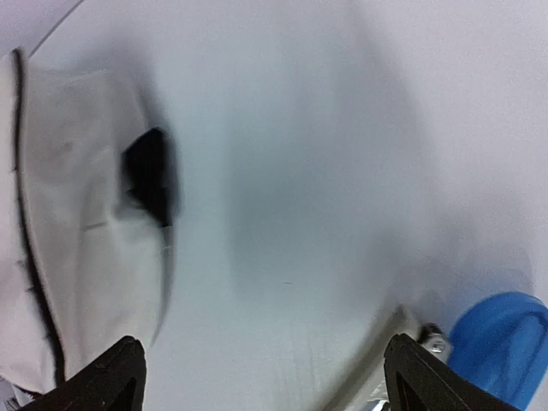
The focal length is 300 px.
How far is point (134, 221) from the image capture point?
0.187 metres

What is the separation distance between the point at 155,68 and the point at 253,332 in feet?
0.733

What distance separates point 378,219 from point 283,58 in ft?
0.389

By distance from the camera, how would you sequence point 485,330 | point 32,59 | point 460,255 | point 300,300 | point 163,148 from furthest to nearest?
point 32,59
point 163,148
point 300,300
point 460,255
point 485,330

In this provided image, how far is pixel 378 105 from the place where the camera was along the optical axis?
0.156 m

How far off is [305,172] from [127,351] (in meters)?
0.132

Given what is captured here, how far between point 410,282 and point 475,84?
0.399 ft

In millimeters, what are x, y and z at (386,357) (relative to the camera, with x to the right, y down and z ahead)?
(45, 58, 96)

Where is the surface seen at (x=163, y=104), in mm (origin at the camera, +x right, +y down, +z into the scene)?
(-84, -81, 217)

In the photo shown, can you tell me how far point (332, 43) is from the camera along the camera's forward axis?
0.166m

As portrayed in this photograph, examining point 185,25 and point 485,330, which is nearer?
point 485,330

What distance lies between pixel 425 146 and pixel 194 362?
0.717ft

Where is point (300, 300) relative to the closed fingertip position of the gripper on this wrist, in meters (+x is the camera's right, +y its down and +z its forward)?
(0.018, 0.006, 0.078)

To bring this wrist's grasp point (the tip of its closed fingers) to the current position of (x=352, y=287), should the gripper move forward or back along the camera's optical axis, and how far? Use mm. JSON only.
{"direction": "forward", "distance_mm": 67}

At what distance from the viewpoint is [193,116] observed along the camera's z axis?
8.03 inches

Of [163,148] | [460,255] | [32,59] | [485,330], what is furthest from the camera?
[32,59]

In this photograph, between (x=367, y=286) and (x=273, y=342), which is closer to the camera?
(x=367, y=286)

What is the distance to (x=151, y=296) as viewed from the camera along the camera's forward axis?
0.649 feet

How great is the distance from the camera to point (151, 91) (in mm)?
222

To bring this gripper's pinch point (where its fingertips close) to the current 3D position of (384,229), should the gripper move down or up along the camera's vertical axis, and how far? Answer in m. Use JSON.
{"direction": "up", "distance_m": 0.038}

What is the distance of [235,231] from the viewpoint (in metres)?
0.190

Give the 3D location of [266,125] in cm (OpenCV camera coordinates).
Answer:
(-0.1, -5.1, 18.2)

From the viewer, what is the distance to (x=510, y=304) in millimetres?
107

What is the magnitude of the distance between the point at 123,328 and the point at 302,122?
180 millimetres

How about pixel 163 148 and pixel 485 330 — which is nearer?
pixel 485 330

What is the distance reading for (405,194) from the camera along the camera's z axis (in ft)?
0.492

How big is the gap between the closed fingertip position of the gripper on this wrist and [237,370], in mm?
118
